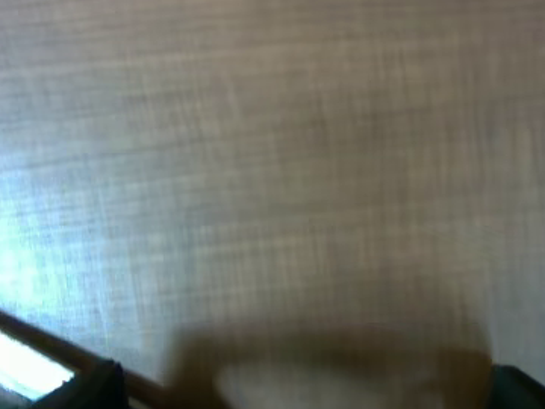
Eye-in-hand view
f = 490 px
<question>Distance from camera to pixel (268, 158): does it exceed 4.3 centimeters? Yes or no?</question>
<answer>Yes.</answer>
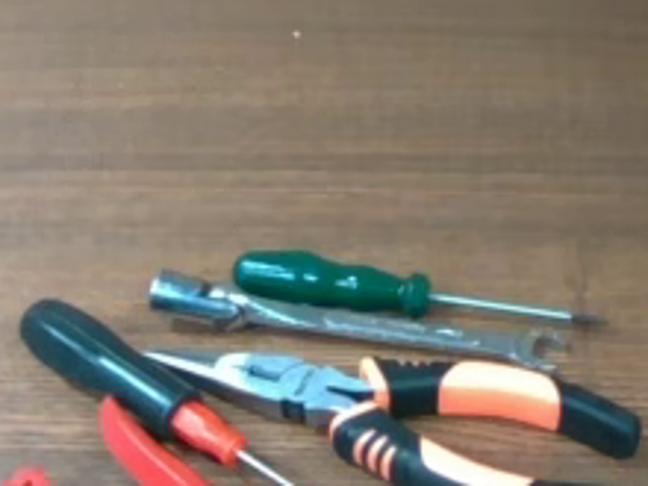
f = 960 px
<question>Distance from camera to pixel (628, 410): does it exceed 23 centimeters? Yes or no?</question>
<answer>Yes.</answer>
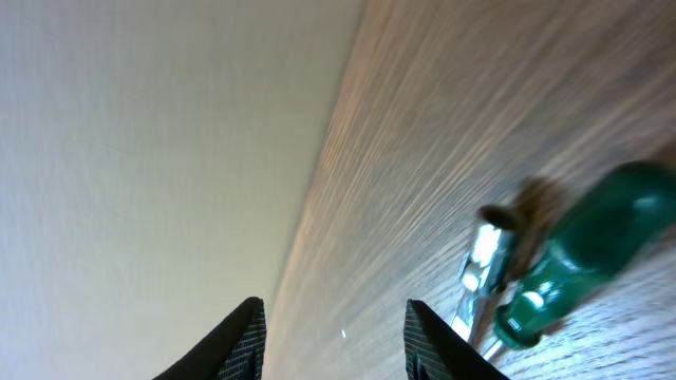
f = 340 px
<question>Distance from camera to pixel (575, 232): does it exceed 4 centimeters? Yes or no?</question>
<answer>Yes.</answer>
